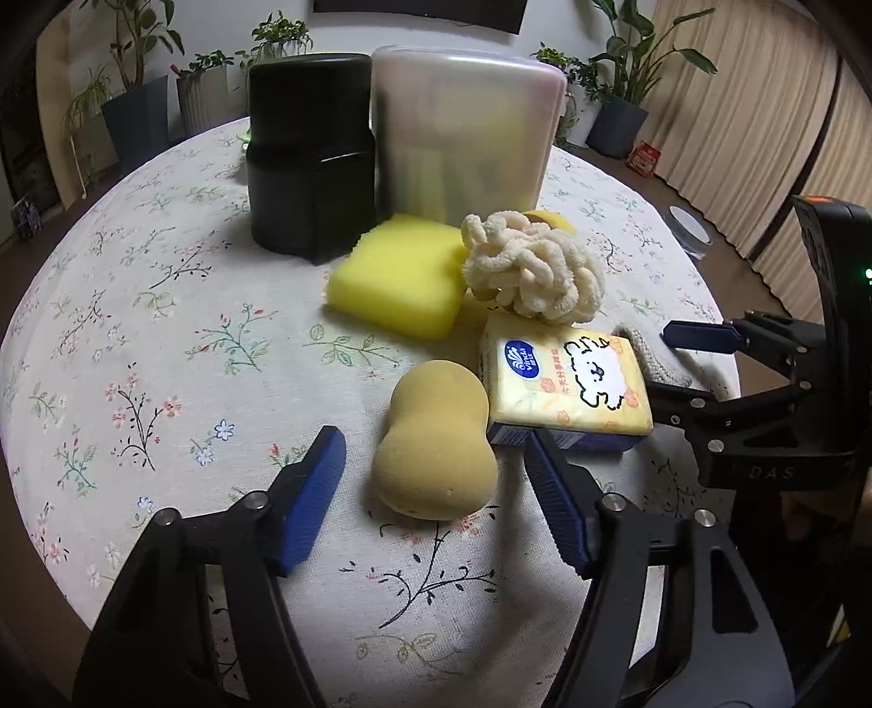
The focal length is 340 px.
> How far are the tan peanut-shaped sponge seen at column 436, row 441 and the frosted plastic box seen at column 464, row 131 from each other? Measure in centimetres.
approx 14.6 centimetres
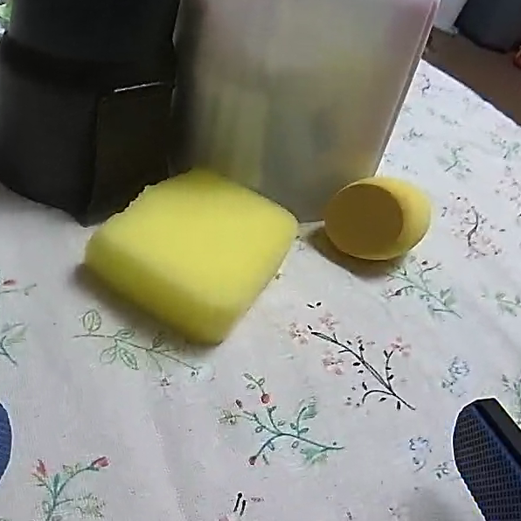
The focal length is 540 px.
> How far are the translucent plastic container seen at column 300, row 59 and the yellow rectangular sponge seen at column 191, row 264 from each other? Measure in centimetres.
approx 8.9 centimetres
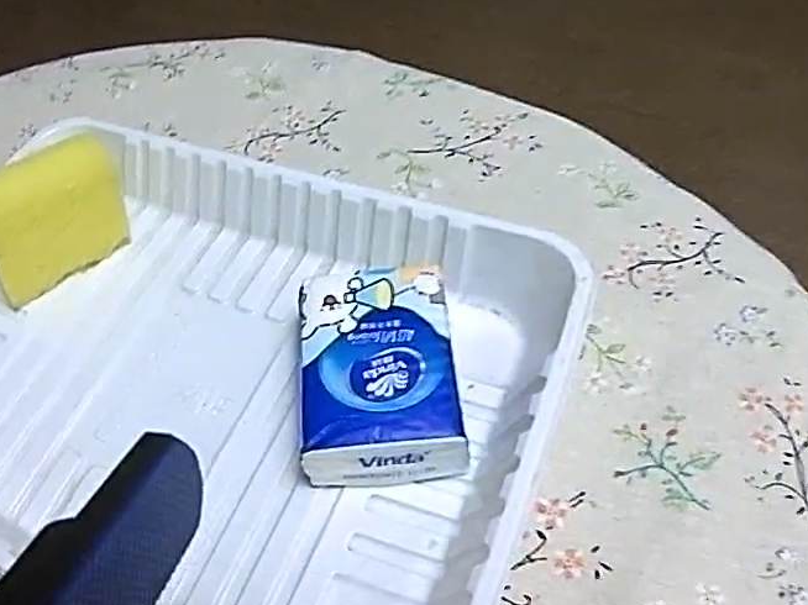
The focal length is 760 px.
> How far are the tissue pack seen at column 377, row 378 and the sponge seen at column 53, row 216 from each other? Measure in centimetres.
approx 15.4 centimetres
